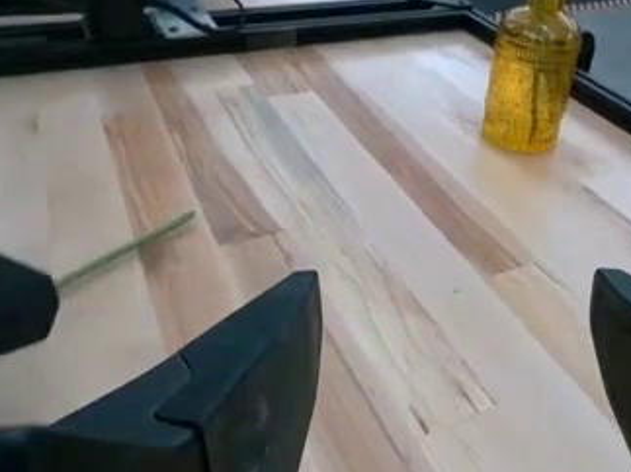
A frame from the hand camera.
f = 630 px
Tell the distance of the fingers tips to the yellow vase. (Unit: meters) 0.392 metres
